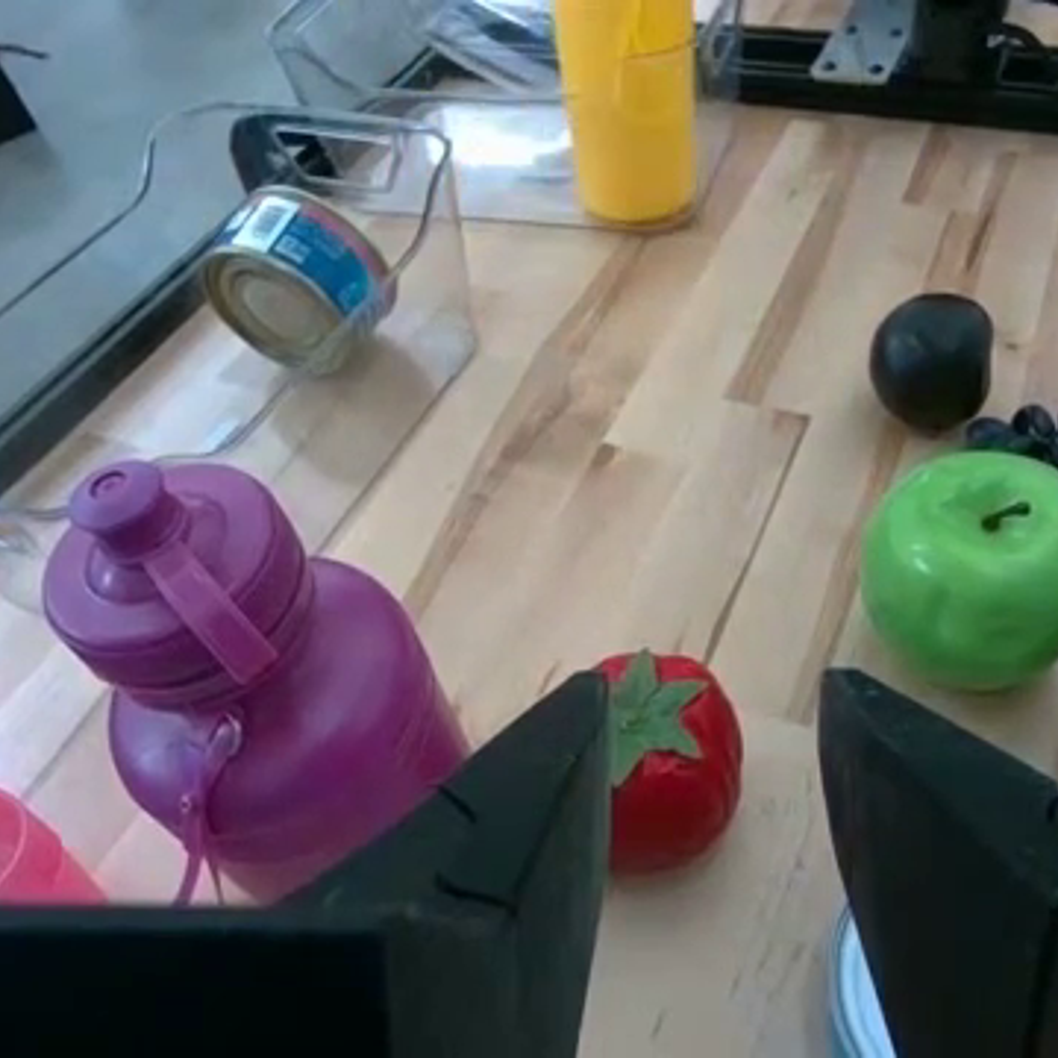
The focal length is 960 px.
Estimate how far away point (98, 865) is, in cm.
33.8
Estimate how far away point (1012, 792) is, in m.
0.07
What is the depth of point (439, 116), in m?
0.67
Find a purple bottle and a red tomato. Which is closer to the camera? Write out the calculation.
Purple bottle: pixel (283, 721), depth ≈ 19.6 cm
Red tomato: pixel (674, 721), depth ≈ 28.1 cm
Comparison: 19.6 < 28.1
Answer: purple bottle
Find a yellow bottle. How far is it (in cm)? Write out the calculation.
Position in the image: (630, 63)
Endpoints: (568, 111), (695, 111)
Apparent size = 695 - 568 = 127 px
Actual size ≈ 7.0 cm
Distance from the camera = focal length × actual size / apparent size = 960 × 7.0 / 127 = 52.9 cm
